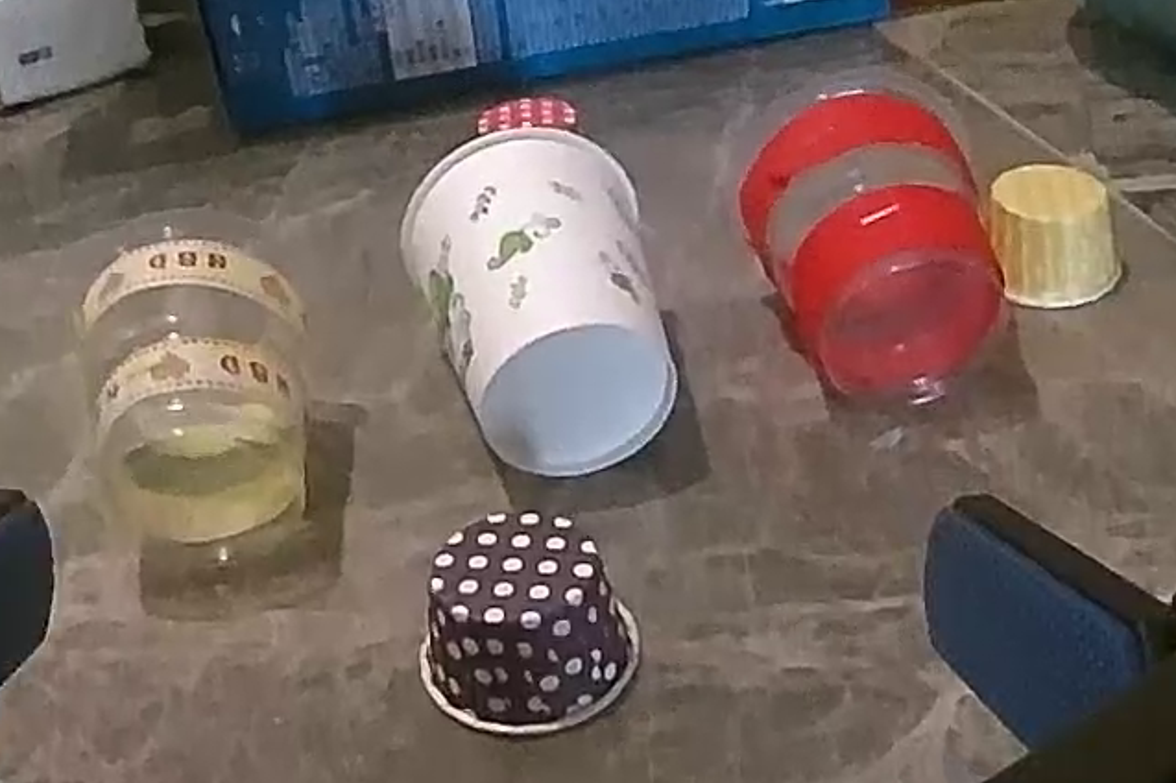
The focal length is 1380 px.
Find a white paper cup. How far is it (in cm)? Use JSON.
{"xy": [523, 235], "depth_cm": 36.2}
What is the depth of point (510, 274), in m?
0.353
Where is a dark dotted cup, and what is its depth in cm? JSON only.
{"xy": [532, 643], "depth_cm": 27.7}
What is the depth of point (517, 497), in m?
0.356
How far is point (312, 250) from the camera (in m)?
0.497
